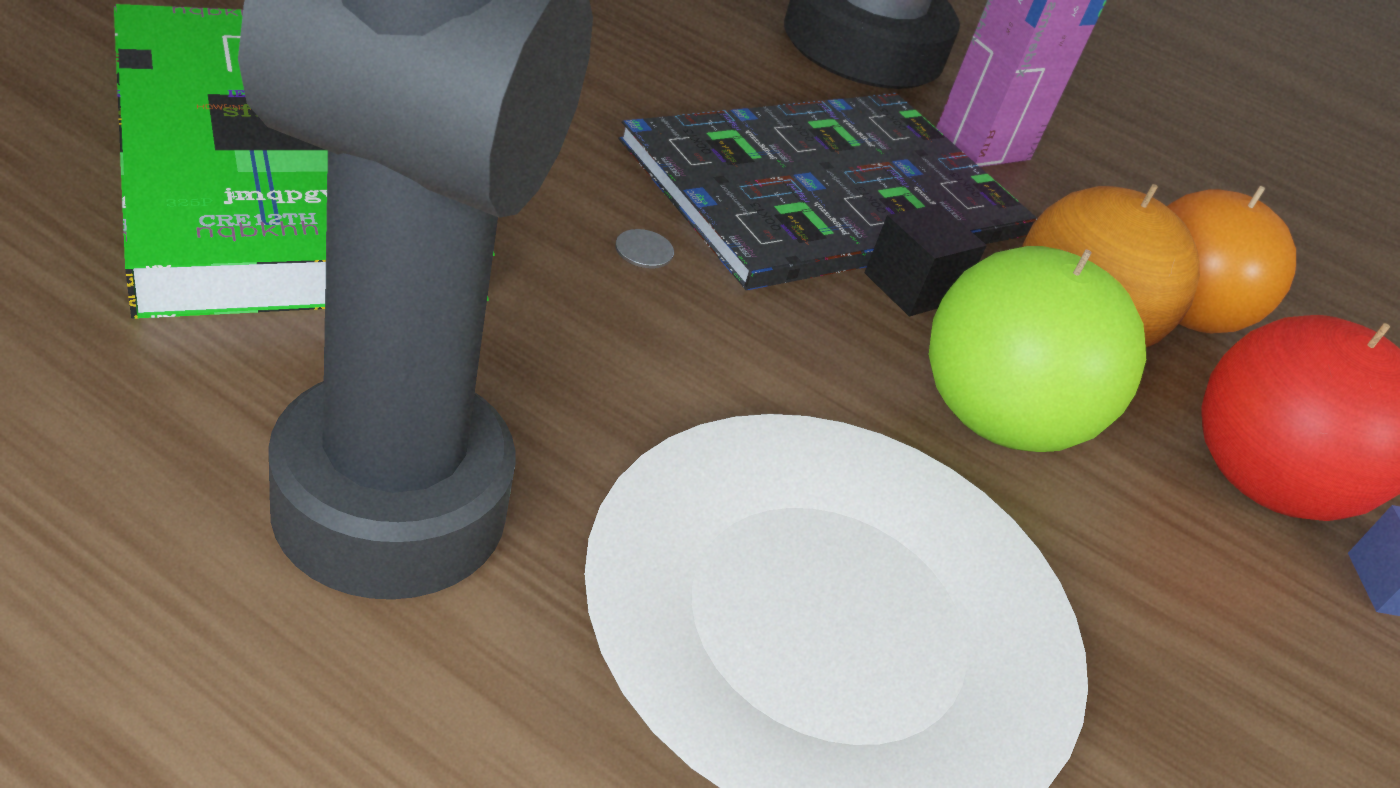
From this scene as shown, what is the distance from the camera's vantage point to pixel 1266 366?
454 mm

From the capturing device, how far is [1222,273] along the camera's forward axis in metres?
0.532

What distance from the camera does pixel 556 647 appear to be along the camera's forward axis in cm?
36.2

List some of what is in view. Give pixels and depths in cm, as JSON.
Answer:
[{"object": "cube", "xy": [922, 257], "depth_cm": 51.5}, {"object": "coin", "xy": [644, 248], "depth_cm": 51.9}]

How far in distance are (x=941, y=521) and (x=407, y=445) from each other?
194 mm

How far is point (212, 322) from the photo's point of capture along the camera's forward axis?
43.0 cm

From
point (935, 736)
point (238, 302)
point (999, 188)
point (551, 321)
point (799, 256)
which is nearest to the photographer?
point (935, 736)

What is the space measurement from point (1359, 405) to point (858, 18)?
1.160 feet

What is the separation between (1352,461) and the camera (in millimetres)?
438

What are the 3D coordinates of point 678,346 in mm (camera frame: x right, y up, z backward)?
(-9, 19, -479)

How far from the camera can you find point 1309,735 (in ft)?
1.325

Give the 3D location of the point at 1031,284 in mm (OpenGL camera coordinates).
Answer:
(122, 40, -437)

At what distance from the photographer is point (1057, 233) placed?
506 mm

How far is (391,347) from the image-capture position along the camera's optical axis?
309 mm

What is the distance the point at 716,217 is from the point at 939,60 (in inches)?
9.35

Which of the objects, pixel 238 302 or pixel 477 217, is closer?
pixel 477 217

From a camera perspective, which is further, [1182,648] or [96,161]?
[96,161]

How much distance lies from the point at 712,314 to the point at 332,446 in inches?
7.78
